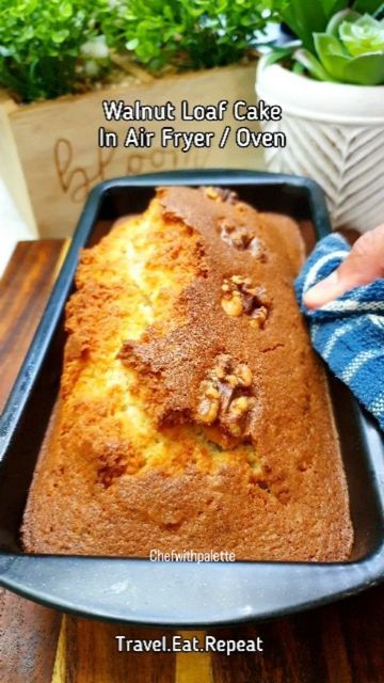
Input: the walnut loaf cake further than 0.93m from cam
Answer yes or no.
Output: No
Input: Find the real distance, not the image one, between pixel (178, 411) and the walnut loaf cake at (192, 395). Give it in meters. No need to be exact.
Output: The distance of pixel (178, 411) from the walnut loaf cake at (192, 395) is about 0.01m.
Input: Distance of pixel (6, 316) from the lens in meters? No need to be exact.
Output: Judging by eye, pixel (6, 316) is 0.51m from the camera.
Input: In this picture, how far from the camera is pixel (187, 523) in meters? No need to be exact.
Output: Along the camera's viewing axis, pixel (187, 523) is 0.38m out.
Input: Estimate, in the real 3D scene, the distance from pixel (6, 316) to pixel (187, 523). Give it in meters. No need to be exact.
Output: Straight-line distance, pixel (6, 316) to pixel (187, 523): 0.18m.
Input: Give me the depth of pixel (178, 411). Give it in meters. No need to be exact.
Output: The distance from the camera to pixel (178, 411) is 0.39m.
